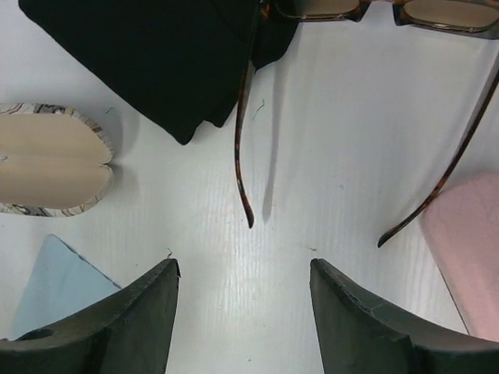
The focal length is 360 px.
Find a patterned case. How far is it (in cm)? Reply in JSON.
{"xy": [53, 151], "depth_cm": 32.9}
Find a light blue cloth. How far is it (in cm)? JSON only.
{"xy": [63, 286], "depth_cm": 35.7}
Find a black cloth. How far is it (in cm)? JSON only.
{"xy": [170, 56], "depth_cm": 26.8}
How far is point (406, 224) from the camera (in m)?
0.24
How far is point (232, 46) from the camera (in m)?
0.25
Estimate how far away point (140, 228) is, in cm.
31.8
